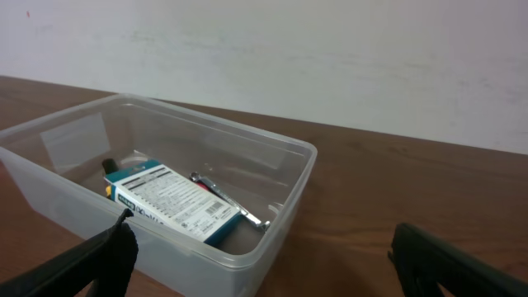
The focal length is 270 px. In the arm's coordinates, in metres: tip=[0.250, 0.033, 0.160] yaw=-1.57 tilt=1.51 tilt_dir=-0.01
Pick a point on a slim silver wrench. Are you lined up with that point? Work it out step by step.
Slim silver wrench: at (215, 188)
Spot straight below the gripper: below the image
Gap right in the image ≈ -0.056 m
Gap up in the image ≈ 0.232 m
Image right, in the arm's axes = (cos(yaw), sin(yaw)) = (cos(-1.57), sin(-1.57)) = (0.001, -1.000)
Image up, in the arm's axes = (-sin(yaw), cos(yaw)) = (1.000, 0.001)
Move = gap right · image right + gap up · image up = -0.056 · (0.001, -1.000) + 0.232 · (1.000, 0.001) = (0.232, 0.056) m
New position = tip + move = (0.250, 0.033) + (0.232, 0.056) = (0.482, 0.089) m
Distance to move = √(0.232² + 0.056²) = 0.239 m
Lined up (within 0.02 m)? 0.239 ≥ 0.02, so no
